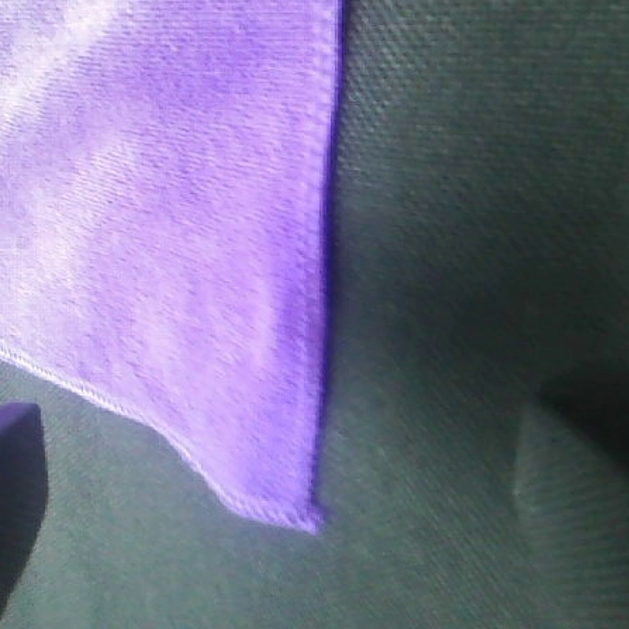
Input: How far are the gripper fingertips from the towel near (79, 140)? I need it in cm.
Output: 9.0 centimetres
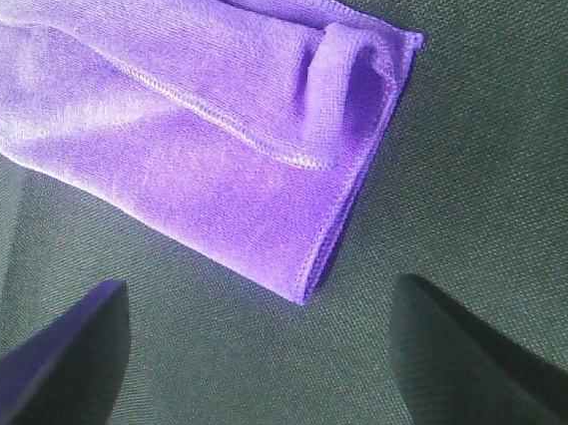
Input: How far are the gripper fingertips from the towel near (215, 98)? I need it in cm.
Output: 12.3 centimetres
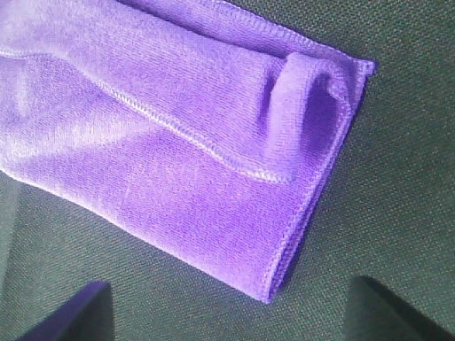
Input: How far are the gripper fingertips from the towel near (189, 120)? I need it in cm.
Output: 12.3 centimetres
